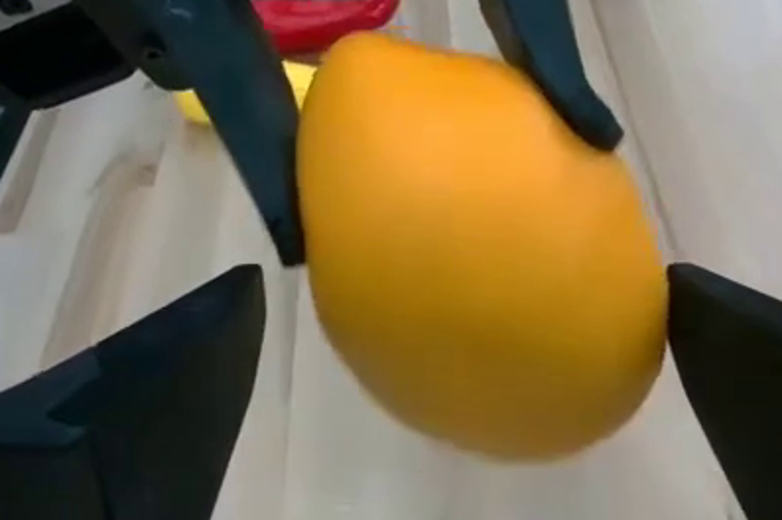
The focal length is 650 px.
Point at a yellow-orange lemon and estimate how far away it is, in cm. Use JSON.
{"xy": [489, 276], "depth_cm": 8.2}
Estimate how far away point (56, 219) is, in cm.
35.7
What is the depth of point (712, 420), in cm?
9.4
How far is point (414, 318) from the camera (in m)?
0.086
